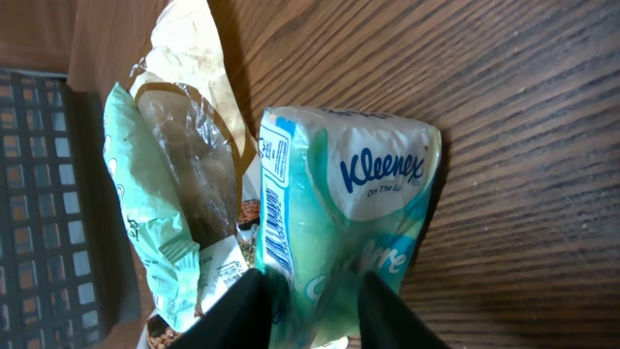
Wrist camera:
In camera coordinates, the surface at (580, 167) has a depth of 75 mm.
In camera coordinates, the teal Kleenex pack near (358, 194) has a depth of 77 mm.
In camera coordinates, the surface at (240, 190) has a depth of 153 mm.
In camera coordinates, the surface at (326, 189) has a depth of 72 mm.
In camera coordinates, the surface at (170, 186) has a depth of 145 mm.
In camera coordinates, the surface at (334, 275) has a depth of 83 mm.
